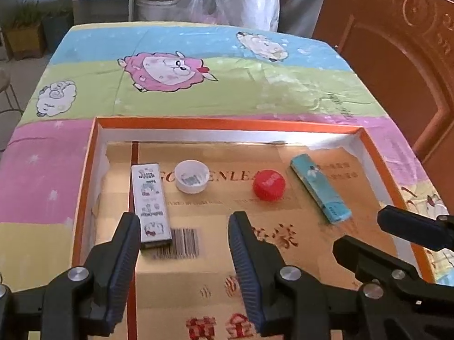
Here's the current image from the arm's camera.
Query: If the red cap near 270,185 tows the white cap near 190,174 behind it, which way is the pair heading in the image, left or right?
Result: Right
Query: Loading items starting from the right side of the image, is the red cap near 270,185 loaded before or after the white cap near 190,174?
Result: Before
